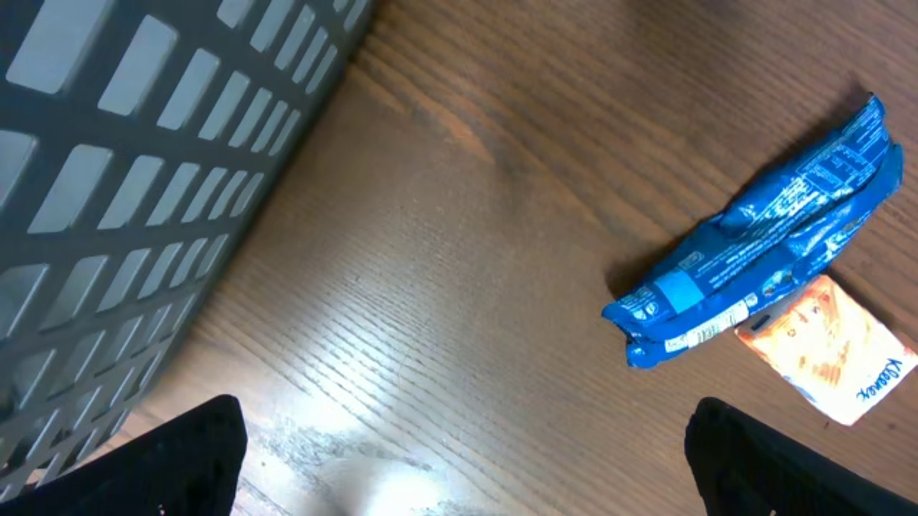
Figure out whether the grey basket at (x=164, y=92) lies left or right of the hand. left
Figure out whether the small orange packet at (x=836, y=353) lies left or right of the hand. right
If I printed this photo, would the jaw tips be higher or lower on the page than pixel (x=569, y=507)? higher
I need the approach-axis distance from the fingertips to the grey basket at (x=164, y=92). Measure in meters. 0.069
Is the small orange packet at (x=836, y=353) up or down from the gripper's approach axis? down
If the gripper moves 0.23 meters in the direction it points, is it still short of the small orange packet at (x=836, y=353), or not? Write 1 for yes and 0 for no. 0
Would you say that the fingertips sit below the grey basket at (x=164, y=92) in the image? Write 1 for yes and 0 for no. 1
